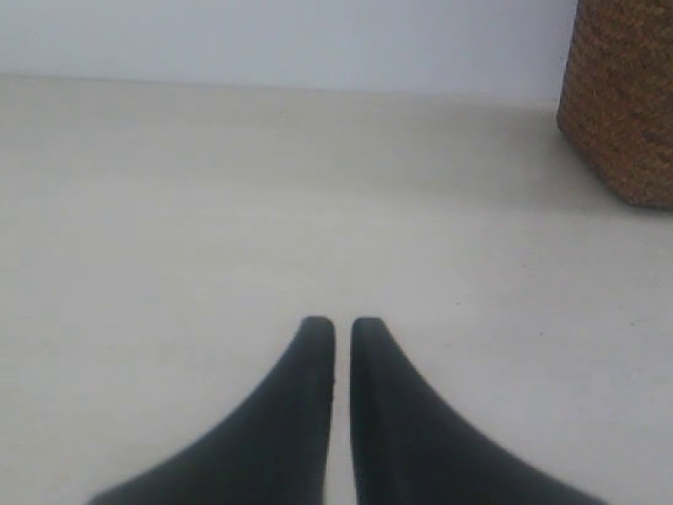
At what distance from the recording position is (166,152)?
1.841ft

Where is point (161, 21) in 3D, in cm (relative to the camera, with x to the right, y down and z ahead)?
(-18.5, -24.5, 63.6)

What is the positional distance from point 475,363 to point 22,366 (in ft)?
0.852

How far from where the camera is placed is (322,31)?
24.89 inches

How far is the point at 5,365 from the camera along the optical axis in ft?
1.162

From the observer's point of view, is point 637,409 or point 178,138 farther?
point 178,138

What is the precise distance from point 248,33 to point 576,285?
426 millimetres

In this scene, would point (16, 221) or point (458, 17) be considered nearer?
point (16, 221)

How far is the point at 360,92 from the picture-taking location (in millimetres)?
681

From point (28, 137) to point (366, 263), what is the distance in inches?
14.40

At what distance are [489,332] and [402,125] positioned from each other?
0.984ft

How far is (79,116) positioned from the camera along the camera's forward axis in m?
0.621

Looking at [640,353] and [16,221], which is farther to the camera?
[16,221]

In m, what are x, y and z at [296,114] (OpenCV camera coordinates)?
(-0.042, -0.146, 0.636)

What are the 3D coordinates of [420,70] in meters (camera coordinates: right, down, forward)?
(0.093, -0.200, 0.655)

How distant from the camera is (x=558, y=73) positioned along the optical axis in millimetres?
647

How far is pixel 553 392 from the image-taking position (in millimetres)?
344

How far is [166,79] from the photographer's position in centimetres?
68.3

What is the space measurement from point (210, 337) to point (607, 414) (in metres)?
0.230

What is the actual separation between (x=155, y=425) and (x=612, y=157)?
1.306ft

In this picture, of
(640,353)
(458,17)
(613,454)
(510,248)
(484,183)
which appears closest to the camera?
(613,454)

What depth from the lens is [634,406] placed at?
1.111ft

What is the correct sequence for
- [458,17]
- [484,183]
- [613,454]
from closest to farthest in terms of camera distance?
1. [613,454]
2. [484,183]
3. [458,17]
